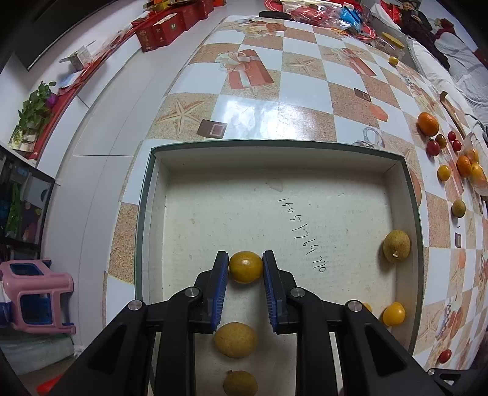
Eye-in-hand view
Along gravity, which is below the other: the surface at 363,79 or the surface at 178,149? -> the surface at 363,79
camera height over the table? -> 13.4 centimeters
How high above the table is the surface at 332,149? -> 2.8 centimeters
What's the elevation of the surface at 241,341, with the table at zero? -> 2.2 centimeters
